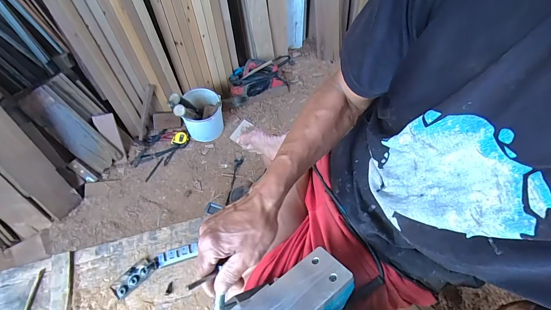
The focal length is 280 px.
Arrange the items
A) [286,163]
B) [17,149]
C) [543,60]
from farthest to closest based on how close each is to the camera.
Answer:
[17,149], [286,163], [543,60]

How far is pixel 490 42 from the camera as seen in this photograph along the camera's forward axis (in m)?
0.207

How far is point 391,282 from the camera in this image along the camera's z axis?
1.490 feet

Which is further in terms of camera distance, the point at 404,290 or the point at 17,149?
the point at 17,149

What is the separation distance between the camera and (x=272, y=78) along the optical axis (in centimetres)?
138.3

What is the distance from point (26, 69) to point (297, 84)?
4.055ft

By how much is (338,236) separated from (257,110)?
3.388 feet

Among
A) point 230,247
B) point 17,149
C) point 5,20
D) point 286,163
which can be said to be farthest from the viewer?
point 5,20

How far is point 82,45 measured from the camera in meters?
1.002

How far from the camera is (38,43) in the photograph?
1.160 m

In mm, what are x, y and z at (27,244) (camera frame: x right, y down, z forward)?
(-923, 332, 1073)

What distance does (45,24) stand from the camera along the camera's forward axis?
1096 millimetres

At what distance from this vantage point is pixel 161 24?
3.620 ft

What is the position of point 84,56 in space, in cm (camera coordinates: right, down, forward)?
(-70.1, -36.1, 104.2)

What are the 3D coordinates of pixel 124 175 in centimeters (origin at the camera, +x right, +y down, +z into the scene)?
(-66.4, 9.2, 125.7)

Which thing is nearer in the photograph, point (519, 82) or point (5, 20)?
point (519, 82)

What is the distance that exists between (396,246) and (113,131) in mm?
1214

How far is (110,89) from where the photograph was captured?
1151mm

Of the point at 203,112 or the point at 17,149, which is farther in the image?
the point at 203,112

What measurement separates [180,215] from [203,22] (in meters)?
0.819

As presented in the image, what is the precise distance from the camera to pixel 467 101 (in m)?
0.235

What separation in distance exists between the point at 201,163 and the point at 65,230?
0.571 meters

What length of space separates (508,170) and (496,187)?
0.021 metres
